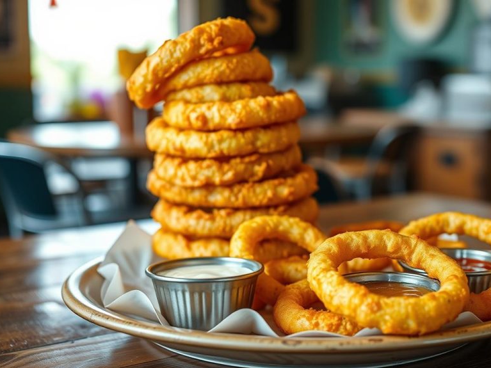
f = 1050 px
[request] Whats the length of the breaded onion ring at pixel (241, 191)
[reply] 9.9 centimetres
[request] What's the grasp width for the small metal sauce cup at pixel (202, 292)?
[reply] 5.2 centimetres
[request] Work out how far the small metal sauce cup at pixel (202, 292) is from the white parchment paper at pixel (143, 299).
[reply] 4.2 centimetres
